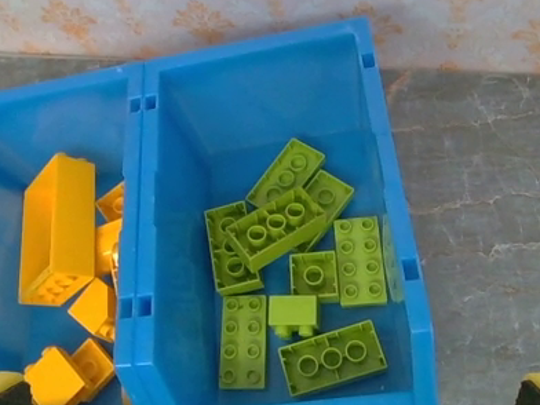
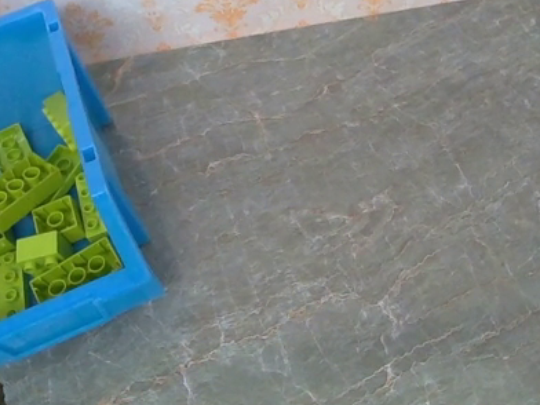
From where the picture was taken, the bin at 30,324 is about 34 cm away.
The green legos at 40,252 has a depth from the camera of 40 cm.
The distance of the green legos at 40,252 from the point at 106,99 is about 18 cm.
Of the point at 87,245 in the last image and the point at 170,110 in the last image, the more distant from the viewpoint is the point at 170,110 in the last image.
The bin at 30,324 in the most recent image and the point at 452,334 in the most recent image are 28 cm apart.
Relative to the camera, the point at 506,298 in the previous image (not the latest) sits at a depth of 36 cm.
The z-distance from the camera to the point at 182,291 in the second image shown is 40 cm.
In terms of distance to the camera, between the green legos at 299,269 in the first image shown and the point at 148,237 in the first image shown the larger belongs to the green legos at 299,269 in the first image shown.
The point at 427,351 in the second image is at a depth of 36 cm.
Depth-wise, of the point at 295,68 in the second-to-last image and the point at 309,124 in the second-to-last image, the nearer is the point at 295,68 in the second-to-last image.
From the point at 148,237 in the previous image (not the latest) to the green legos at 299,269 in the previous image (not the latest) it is 12 cm.
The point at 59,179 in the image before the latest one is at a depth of 40 cm.
